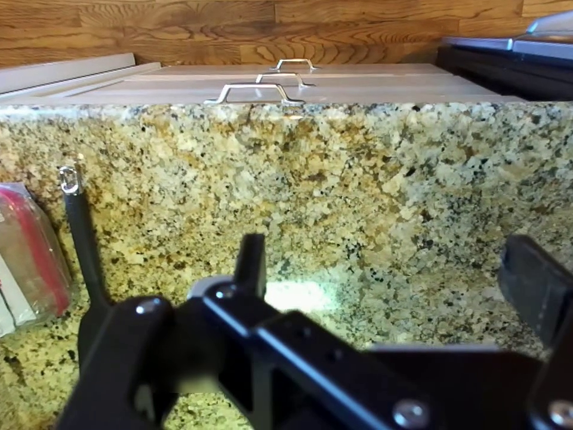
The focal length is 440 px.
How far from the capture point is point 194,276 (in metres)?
0.54

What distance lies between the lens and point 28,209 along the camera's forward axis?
1.622ft

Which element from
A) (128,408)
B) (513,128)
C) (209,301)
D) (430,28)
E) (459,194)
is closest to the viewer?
(128,408)

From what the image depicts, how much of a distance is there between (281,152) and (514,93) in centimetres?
44.9

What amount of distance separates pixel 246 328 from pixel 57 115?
18.15 inches

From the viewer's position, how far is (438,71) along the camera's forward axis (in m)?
1.01

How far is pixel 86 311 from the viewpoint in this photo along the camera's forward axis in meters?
0.58

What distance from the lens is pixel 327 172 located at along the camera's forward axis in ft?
1.53

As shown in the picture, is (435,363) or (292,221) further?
(292,221)

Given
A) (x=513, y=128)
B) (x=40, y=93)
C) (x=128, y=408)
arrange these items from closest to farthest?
(x=128, y=408) → (x=513, y=128) → (x=40, y=93)

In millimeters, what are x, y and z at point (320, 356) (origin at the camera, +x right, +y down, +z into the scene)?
(7, 28, 85)

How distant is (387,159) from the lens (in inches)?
17.87

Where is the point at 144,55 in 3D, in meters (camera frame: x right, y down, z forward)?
(-0.431, -0.484, 1.352)

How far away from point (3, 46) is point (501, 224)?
1538 millimetres

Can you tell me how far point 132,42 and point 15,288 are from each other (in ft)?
3.43

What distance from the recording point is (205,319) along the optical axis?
0.11m

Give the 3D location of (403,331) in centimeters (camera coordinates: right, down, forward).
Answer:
(14.7, 14.6, 54.2)

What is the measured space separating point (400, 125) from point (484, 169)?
10.1 centimetres

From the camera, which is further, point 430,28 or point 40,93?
point 430,28

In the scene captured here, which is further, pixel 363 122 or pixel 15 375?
pixel 15 375

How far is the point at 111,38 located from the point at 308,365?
4.846 ft

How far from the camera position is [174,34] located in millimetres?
1316

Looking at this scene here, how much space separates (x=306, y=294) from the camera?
534 millimetres
